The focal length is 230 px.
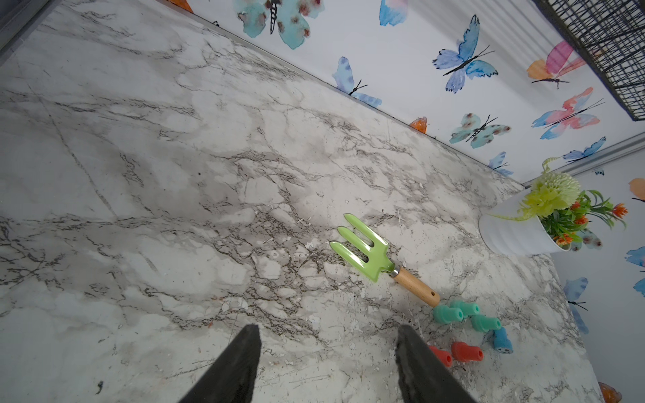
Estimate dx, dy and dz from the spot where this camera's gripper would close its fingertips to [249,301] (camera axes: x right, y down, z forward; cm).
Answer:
(-8.6, 5.1, 16.0)

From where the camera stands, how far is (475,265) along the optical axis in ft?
1.546

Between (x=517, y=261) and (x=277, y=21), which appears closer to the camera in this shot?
(x=277, y=21)

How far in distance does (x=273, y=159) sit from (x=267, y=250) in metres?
0.126

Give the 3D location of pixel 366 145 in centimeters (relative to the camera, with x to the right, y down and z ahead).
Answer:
(8.0, -11.0, 44.2)

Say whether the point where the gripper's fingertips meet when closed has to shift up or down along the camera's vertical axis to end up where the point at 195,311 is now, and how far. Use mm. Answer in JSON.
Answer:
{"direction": "down", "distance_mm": 50}

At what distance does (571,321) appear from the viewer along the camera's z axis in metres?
0.582

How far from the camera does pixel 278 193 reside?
12.52 inches

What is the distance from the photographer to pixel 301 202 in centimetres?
33.0

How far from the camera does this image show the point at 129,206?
0.768 feet

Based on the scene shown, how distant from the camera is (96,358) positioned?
0.188 m

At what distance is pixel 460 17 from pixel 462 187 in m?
0.327

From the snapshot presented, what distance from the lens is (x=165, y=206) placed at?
24.9cm

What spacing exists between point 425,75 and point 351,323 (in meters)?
0.462

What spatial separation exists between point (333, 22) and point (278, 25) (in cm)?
9.5

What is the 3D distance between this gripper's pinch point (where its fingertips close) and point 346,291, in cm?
22.9

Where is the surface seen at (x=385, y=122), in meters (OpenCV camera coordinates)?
(0.131, -0.170, 0.497)

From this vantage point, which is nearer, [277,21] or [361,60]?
[277,21]

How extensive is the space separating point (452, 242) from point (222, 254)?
426 millimetres

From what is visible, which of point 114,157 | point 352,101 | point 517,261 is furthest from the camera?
point 517,261

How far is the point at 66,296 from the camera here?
0.192m

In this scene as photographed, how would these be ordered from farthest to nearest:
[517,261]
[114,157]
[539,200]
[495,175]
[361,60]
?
1. [495,175]
2. [517,261]
3. [361,60]
4. [539,200]
5. [114,157]

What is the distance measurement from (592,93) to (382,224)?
56.4 centimetres

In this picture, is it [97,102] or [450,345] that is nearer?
[97,102]

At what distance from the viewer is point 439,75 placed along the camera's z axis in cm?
46.4

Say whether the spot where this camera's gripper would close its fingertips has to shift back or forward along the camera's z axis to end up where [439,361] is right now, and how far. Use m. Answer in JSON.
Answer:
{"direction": "back", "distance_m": 0.028}

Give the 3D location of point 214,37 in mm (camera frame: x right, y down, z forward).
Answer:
(-179, -254, 364)
